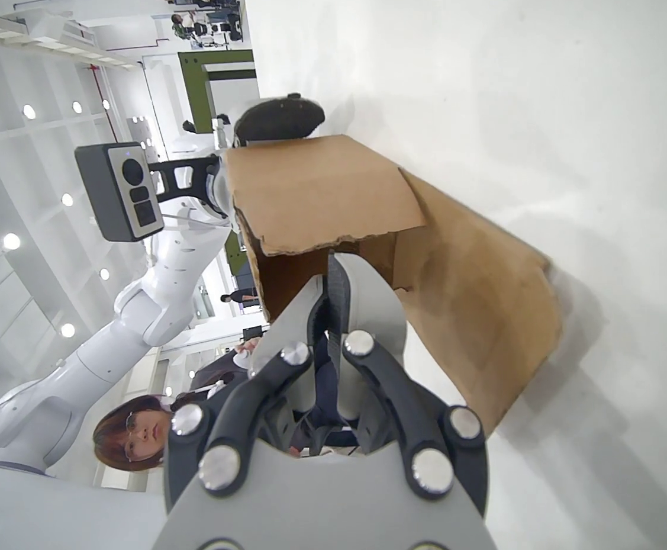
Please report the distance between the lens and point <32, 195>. Its depth is about 3999mm.
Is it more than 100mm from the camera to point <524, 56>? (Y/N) N
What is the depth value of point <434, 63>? That's 93mm.
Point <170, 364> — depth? Roughly 5537mm.
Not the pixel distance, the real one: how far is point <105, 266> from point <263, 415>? The distance is about 6978mm.
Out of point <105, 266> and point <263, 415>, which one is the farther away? I think point <105, 266>.
